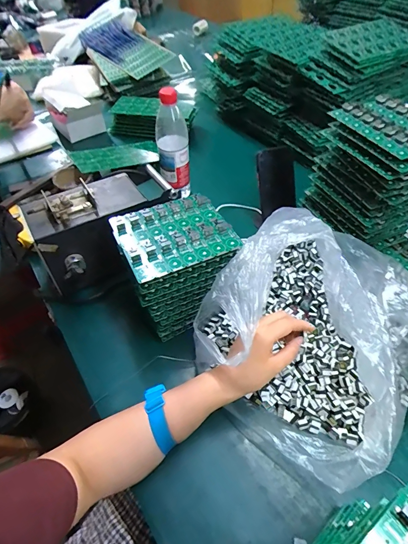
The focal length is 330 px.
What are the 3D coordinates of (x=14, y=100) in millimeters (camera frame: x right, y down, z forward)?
(-414, -376, 724)

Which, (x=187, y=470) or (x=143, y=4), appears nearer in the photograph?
(x=187, y=470)

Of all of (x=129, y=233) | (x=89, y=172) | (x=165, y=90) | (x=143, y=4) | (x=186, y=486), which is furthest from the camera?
(x=143, y=4)

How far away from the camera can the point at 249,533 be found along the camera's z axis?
0.355 m

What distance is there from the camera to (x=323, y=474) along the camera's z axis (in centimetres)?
36.9

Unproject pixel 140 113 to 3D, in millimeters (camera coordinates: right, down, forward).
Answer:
(-173, -427, 900)

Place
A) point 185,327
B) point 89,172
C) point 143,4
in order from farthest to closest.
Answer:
point 143,4 > point 89,172 > point 185,327

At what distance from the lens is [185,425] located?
15.27 inches

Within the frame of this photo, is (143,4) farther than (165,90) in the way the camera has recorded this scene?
Yes

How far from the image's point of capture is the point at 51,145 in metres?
0.869

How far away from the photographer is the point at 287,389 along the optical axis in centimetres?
44.1

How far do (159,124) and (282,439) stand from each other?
0.589 m

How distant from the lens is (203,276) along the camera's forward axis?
0.465 meters

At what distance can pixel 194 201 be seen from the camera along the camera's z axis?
0.506 m

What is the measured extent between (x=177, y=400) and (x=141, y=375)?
0.331ft

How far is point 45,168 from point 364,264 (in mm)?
759

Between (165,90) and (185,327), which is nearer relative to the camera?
(185,327)

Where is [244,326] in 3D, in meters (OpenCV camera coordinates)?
(0.044, 0.059, 0.358)

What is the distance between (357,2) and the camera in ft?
2.654

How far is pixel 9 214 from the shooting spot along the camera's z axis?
2.151 feet

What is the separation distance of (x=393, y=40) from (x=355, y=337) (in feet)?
2.164

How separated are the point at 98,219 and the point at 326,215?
391 mm

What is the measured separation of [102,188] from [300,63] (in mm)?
517
